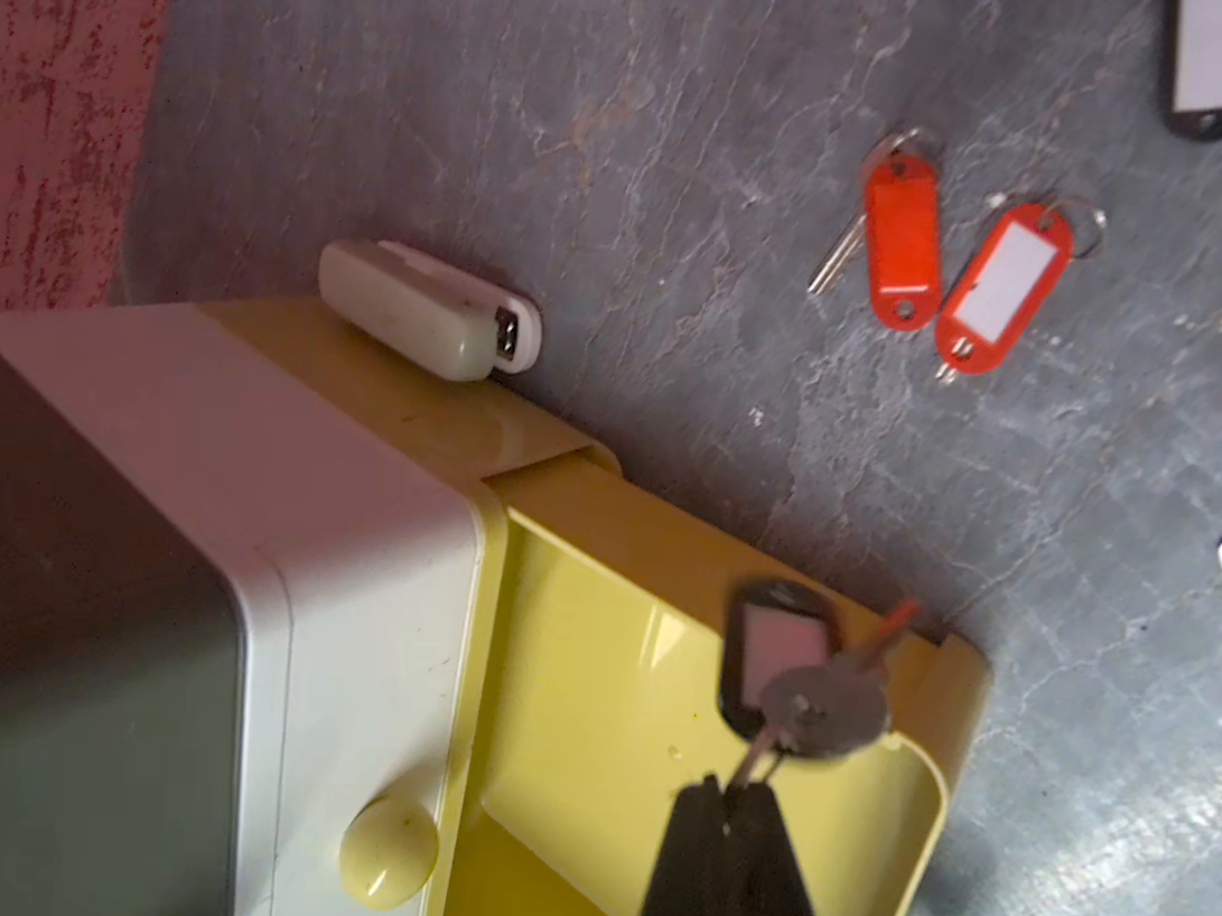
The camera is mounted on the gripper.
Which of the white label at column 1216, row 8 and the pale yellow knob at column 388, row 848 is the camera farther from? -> pale yellow knob
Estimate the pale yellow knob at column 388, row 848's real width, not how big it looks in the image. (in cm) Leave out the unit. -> 2.9
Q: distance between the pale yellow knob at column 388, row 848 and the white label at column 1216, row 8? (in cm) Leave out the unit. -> 31.1
